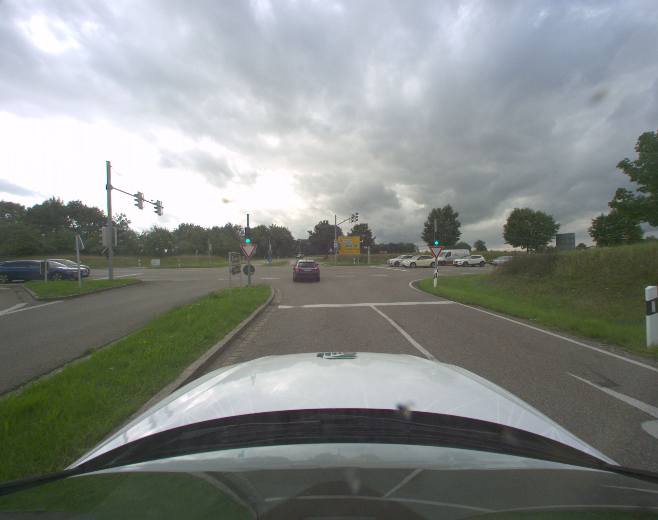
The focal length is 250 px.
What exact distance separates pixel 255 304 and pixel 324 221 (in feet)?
203

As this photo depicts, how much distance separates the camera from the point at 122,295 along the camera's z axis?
11533 millimetres

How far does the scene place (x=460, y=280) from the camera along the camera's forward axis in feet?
52.3

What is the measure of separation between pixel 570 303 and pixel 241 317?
984cm

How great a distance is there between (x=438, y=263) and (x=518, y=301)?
76.6ft

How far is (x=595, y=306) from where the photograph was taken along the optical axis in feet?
23.2

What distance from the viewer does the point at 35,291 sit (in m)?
11.9

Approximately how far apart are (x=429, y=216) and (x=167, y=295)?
48.4 metres

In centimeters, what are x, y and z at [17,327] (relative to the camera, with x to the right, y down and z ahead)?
(-817, 176, 638)

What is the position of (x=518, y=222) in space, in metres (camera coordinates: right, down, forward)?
(36.96, -7.13, 49.21)

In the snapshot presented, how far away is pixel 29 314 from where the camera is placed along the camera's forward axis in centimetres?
790

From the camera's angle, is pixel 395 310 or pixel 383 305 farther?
pixel 383 305

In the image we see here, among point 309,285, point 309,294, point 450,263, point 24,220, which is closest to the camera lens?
point 309,294

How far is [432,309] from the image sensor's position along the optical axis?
24.7 ft

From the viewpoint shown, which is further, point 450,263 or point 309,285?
point 450,263

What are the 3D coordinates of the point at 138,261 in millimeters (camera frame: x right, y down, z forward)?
(-29845, 511, 37628)

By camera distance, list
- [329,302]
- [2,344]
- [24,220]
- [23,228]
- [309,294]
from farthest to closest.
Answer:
[24,220] > [23,228] > [309,294] > [329,302] > [2,344]

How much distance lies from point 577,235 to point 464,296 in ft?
182

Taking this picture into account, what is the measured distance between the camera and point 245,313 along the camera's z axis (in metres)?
6.54

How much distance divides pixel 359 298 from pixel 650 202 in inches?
586

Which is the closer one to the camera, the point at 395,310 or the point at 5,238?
the point at 395,310

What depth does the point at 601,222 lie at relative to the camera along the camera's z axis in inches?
2065

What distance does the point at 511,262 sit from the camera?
13.1 m
